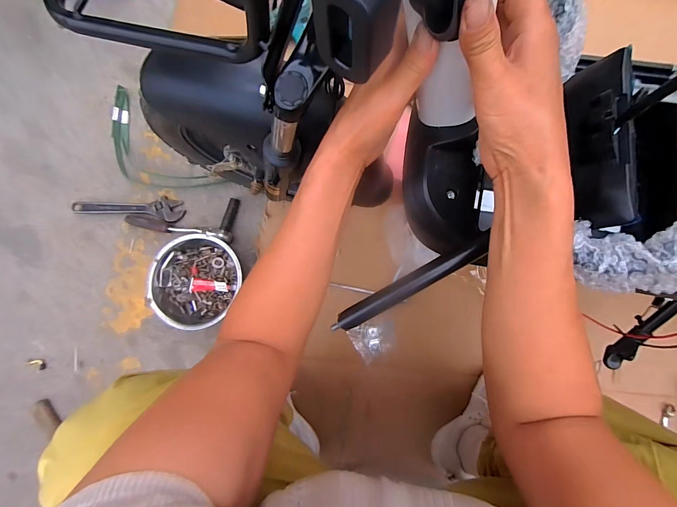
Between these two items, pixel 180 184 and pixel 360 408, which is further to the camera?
pixel 180 184

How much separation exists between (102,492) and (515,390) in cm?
29.1

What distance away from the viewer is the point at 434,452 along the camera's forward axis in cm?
61.7

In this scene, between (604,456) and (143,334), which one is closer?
(604,456)

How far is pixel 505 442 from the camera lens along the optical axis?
27.3 centimetres

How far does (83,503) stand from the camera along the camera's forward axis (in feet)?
0.58

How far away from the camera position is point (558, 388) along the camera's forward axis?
25.4 cm

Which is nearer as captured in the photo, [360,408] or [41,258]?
[360,408]

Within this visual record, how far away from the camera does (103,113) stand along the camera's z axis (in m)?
0.77

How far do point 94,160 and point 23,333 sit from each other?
41.4 centimetres

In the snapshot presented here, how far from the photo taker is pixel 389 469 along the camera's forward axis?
63.2 centimetres

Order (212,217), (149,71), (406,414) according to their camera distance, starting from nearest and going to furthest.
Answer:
(149,71), (406,414), (212,217)

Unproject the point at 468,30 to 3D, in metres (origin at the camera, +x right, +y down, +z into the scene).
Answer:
(0.079, -0.134, 0.192)

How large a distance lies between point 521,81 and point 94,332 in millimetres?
887

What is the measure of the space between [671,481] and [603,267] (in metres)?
0.16

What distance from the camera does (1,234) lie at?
768 mm

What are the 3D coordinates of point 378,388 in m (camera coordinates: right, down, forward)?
(0.083, 0.277, 0.665)

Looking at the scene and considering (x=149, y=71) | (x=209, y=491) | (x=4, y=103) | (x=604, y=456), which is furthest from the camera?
(x=4, y=103)

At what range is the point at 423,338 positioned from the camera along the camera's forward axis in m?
0.66

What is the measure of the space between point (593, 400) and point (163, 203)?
0.81 m

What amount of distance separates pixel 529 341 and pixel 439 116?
0.21m

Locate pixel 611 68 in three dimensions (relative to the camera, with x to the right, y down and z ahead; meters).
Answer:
(0.244, -0.165, 0.280)

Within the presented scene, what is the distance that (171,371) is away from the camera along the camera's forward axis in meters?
0.31
